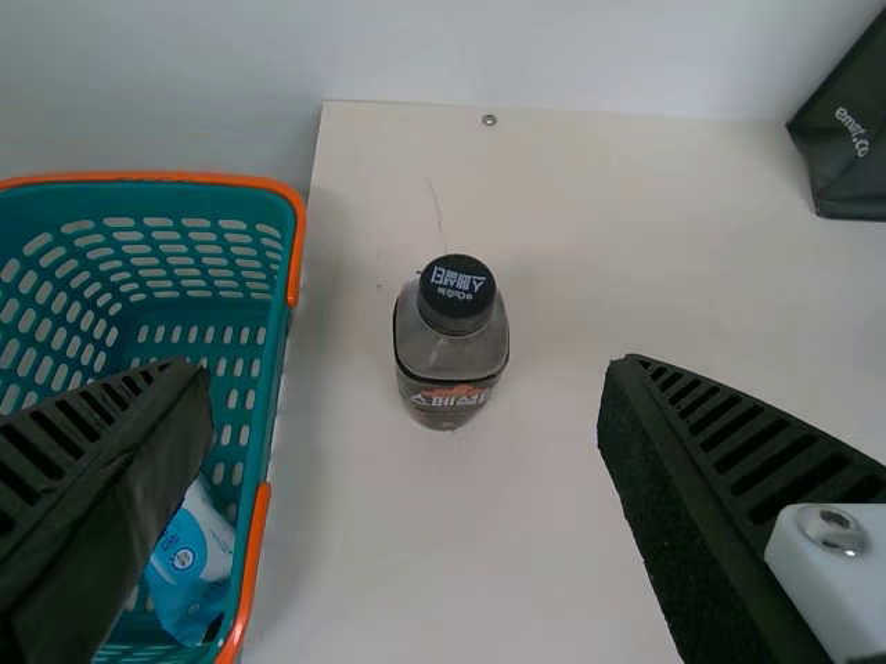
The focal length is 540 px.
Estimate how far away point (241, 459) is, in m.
0.508
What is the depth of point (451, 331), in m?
0.271
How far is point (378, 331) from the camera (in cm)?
44.2
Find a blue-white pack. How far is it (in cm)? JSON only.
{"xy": [191, 559], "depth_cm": 43.2}
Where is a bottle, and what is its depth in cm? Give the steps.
Pixel: (453, 347)
Opposite edges: (393, 342), (508, 342)
Size in the image = 508 - 393 = 115 px
True size ≈ 6.4 cm
Depth = focal length · true size / size in the image = 540 · 6.4 / 115 = 30.1 cm
